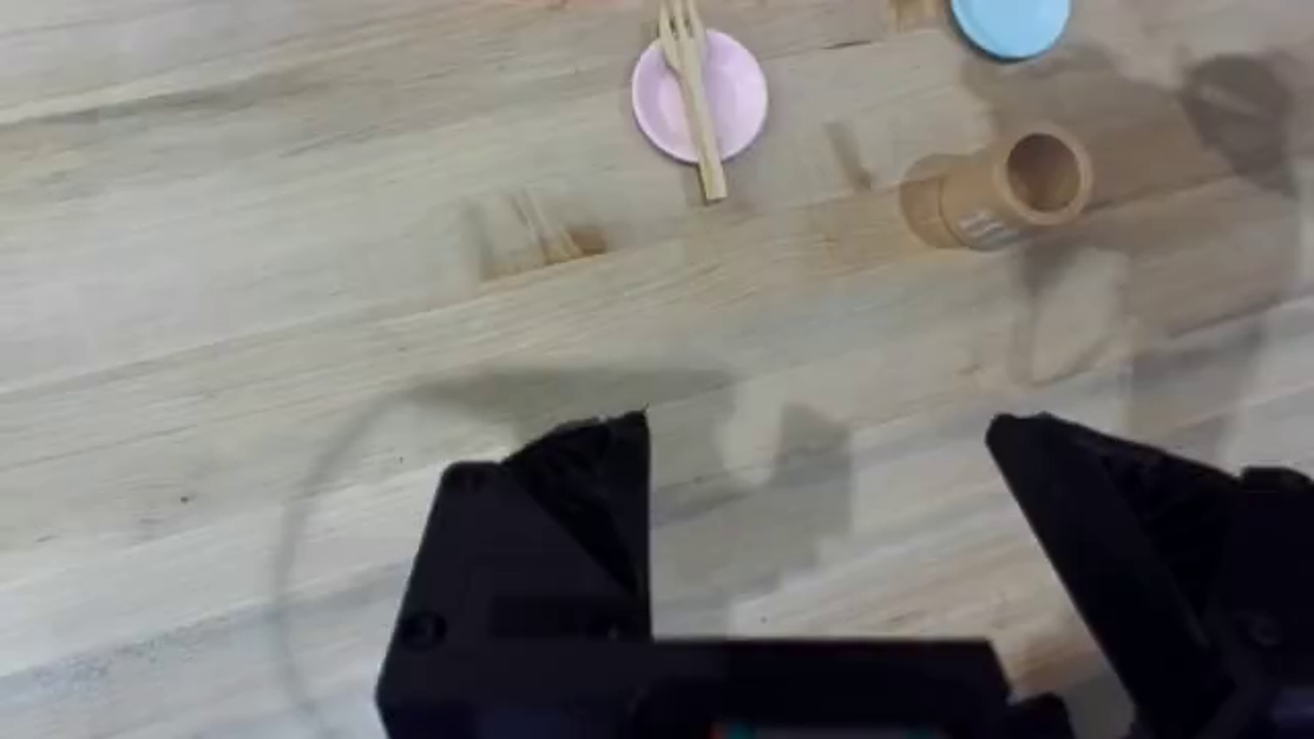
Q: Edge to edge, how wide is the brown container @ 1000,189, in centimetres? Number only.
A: 5.5
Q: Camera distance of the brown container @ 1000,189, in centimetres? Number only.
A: 40.0
